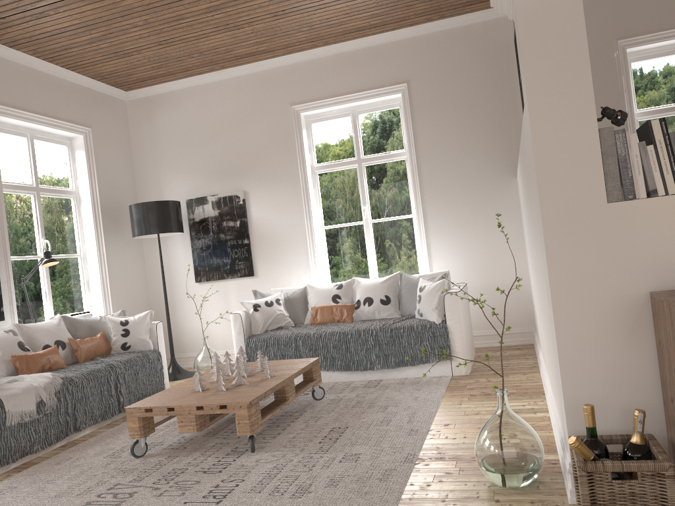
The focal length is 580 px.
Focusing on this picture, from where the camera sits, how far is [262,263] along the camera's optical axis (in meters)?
6.12

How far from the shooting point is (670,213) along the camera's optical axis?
6.73 ft

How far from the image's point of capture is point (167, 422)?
4047 mm

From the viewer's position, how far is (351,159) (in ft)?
19.7

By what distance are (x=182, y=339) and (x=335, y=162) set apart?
256 cm

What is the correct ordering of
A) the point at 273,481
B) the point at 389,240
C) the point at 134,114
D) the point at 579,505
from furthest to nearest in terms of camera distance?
the point at 134,114 > the point at 389,240 > the point at 273,481 > the point at 579,505

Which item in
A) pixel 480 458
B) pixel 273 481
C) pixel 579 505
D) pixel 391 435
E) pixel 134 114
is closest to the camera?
pixel 579 505

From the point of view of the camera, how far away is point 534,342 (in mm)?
5331

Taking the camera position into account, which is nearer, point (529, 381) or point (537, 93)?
point (537, 93)

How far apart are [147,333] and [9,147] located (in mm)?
2102

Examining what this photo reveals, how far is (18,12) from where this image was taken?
4365mm

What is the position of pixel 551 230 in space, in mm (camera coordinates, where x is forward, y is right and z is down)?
(2165, 792, -82)

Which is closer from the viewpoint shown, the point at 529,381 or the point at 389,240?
the point at 529,381

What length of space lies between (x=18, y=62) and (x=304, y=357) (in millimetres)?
3578

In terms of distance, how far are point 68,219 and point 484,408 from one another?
173 inches

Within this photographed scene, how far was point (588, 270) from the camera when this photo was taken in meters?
2.13

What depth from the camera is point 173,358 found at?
19.3 feet

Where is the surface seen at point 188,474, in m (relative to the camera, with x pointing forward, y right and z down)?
(2.95, -0.75, 1.12)

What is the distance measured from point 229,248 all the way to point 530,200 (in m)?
3.92

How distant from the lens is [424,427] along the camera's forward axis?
128 inches

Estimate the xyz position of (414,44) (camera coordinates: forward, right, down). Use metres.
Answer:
(5.61, 0.74, -2.00)

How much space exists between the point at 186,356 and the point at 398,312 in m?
2.67

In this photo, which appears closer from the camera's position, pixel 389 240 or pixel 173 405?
pixel 173 405
